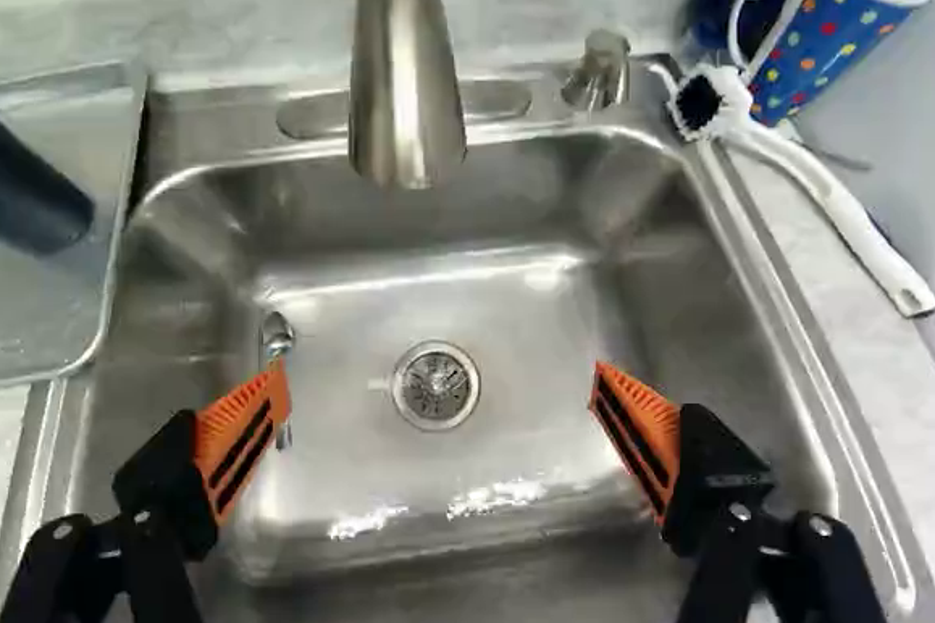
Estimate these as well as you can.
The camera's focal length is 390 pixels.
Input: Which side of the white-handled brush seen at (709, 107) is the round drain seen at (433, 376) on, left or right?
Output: left
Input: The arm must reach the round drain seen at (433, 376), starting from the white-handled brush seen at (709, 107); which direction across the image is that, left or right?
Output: left
